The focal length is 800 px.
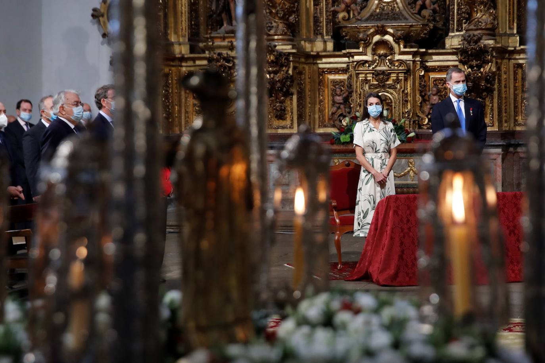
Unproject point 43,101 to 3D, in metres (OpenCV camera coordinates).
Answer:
(-2.38, -0.83, 8.29)

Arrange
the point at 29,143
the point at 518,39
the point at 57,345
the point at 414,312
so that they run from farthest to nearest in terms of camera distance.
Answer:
the point at 518,39 → the point at 29,143 → the point at 414,312 → the point at 57,345

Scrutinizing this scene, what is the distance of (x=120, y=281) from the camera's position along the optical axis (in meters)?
1.37

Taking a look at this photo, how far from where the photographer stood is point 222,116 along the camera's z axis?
172cm

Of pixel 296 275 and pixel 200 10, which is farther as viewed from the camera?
pixel 200 10

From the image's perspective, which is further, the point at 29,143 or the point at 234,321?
the point at 29,143

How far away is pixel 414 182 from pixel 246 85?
7894 mm

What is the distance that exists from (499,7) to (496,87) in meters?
1.09

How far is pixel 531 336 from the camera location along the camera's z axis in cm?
164

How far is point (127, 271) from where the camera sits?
1.36 meters

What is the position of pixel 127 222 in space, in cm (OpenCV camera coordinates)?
(-25, 7, 136)

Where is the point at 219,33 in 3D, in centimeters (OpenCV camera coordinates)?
(-74, -206, 1109)

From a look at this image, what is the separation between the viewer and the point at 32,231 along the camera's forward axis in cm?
535

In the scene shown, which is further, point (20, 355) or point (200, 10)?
point (200, 10)

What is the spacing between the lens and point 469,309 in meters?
1.78

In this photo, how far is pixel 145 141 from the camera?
4.51 feet

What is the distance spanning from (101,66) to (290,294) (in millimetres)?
10275

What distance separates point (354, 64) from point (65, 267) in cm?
952

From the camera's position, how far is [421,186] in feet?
6.09

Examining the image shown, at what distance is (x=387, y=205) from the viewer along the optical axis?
18.9ft

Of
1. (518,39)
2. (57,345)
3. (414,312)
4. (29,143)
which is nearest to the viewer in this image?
(57,345)

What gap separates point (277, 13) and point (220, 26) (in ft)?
2.97

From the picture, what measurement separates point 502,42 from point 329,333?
961cm
